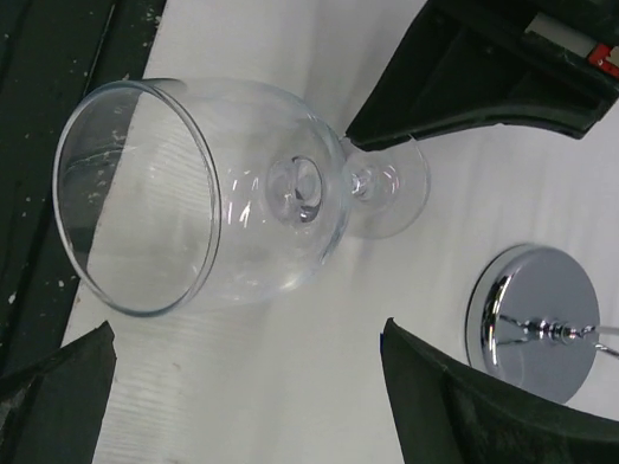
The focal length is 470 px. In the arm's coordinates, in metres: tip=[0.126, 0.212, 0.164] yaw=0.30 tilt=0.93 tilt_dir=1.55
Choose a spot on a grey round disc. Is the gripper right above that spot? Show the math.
Grey round disc: at (535, 281)
Where the gripper would land: (159, 308)
Offset right in the picture ~ 0.310 m
Offset up in the picture ~ 0.013 m
Picture right, in the arm's axes = (cos(yaw), sin(yaw)) = (cos(0.30), sin(0.30)) = (0.955, 0.296)
Picture up, in the arm's axes = (-sin(yaw), cos(yaw)) = (-0.296, 0.955)
Move = offset right * picture right + offset up * picture up = 0.310 * (0.955, 0.296) + 0.013 * (-0.296, 0.955) = (0.292, 0.104) m
New position = tip + move = (0.126, 0.212) + (0.292, 0.104) = (0.418, 0.316) m
Distance to move = sqrt(0.292**2 + 0.104**2) = 0.310 m
Lined up (within 0.02 m)? 0.310 >= 0.02, so no
